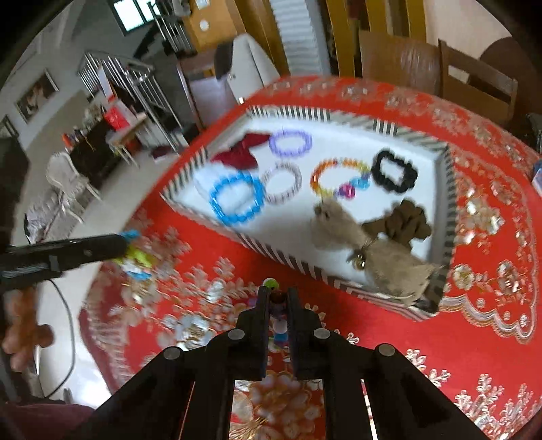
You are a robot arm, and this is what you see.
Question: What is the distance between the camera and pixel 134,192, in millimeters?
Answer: It's 1787 mm away.

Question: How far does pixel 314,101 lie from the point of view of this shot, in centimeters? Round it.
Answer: 35 cm from the camera.

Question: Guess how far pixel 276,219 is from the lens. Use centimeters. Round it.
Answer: It's about 22 cm away.

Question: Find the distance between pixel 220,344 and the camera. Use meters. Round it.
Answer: Estimated at 0.07 m.

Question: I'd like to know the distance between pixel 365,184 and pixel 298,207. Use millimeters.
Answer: roughly 82 mm

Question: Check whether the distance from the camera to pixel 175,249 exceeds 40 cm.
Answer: no

